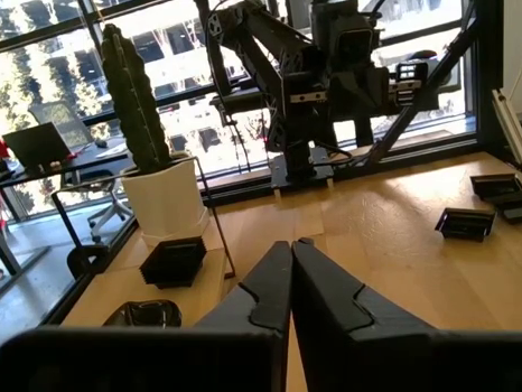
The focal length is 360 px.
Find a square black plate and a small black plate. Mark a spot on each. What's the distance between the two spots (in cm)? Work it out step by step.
Square black plate: pixel (169, 268), depth ≈ 45.8 cm
Small black plate: pixel (466, 224), depth ≈ 46.7 cm
Difference in the image plane ≈ 38.6 cm
Depth difference = 46.7 - 45.8 = 0.9 cm
Distance = √(difference in the image plane² + depth difference²) = √(38.6² + 0.9²) = 38.6 cm
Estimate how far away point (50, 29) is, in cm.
304.7
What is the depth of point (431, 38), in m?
2.795
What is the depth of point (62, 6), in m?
2.987
